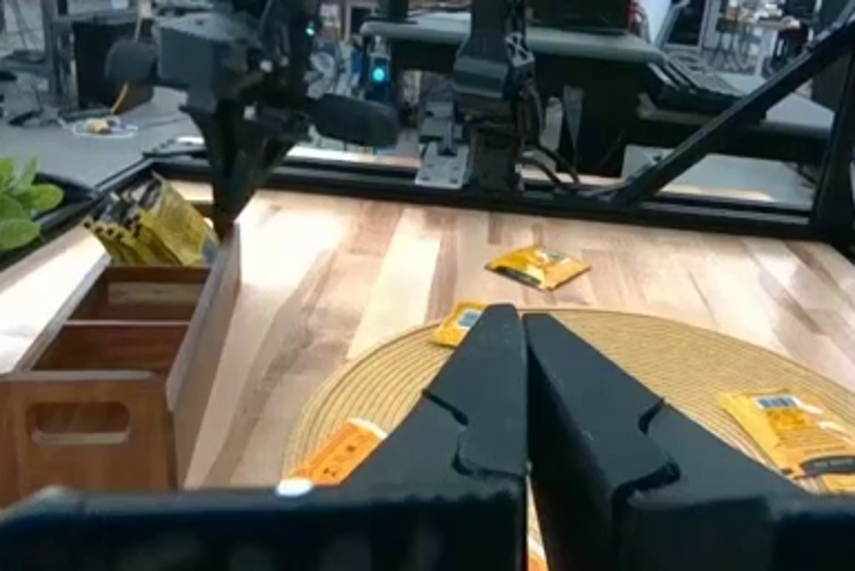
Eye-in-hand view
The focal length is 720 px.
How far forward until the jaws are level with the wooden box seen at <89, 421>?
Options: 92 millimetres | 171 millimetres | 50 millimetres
171 millimetres
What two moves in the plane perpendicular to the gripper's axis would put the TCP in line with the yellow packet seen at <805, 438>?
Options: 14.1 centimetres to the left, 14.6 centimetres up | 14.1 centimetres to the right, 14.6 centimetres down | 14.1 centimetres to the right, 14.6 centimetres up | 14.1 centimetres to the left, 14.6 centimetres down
14.1 centimetres to the right, 14.6 centimetres down
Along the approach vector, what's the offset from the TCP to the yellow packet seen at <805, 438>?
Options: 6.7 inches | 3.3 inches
6.7 inches
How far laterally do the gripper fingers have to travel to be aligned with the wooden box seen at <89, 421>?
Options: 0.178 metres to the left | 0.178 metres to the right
0.178 metres to the left
